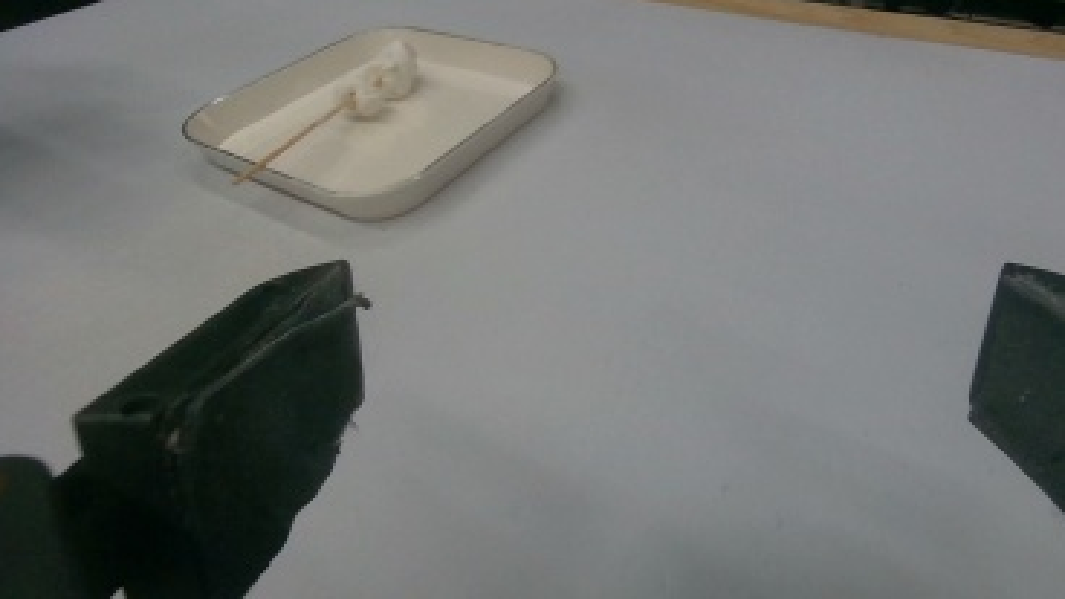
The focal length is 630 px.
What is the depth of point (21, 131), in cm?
35.3
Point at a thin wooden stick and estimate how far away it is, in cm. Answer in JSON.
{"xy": [261, 163], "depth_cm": 28.0}
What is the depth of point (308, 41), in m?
0.434
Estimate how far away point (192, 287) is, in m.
0.245
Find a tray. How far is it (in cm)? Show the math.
Pixel: (366, 169)
Endpoints: (255, 181), (527, 52)
Apparent size = √((527 - 255)² + (181 - 52)²) = 301 px
Actual size ≈ 15.7 cm
Depth = focal length · actual size / apparent size = 630 · 15.7 / 301 = 32.9 cm
